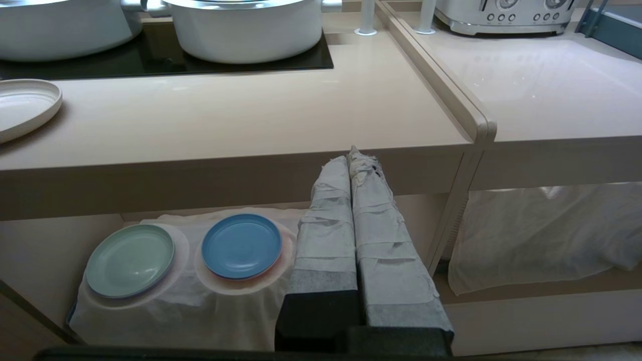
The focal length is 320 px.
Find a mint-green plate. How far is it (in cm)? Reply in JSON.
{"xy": [132, 257], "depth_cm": 78.1}
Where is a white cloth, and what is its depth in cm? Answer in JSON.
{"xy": [549, 233], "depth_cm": 76.6}
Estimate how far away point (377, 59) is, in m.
0.657
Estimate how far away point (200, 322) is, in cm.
72.2
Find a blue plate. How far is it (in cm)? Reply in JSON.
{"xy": [242, 242], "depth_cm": 81.2}
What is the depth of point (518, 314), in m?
0.837
